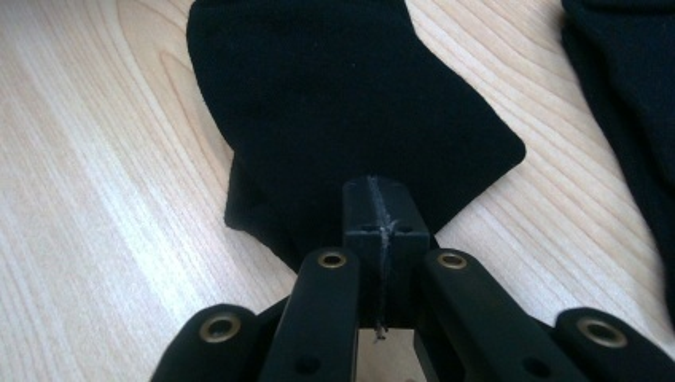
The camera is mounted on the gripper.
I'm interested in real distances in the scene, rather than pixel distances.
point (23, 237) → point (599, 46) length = 22.0 cm.
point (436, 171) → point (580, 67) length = 8.9 cm.
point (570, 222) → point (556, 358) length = 8.8 cm.
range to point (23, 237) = 11.2 cm.
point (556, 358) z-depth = 4.6 cm.
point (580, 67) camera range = 13.9 cm.
